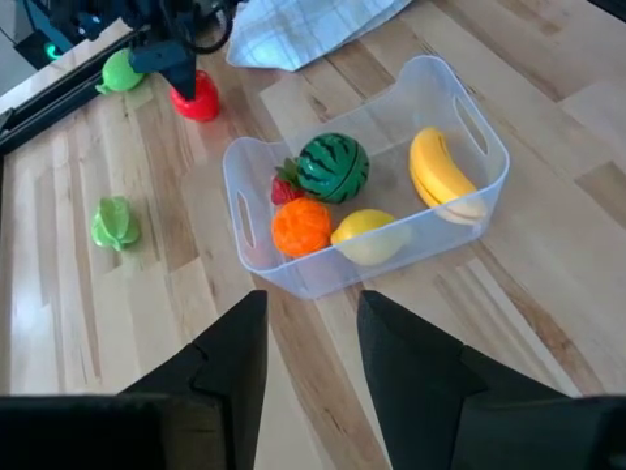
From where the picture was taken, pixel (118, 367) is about 389 millimetres away.
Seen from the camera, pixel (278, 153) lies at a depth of 433 millimetres.
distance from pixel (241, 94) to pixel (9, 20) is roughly 3674 millimetres
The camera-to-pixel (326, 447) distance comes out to 304 millimetres.
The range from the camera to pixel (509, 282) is 319 millimetres.
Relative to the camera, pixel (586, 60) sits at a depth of 387 millimetres.
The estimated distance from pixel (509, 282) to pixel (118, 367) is 350 millimetres.
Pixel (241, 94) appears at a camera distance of 513 millimetres.
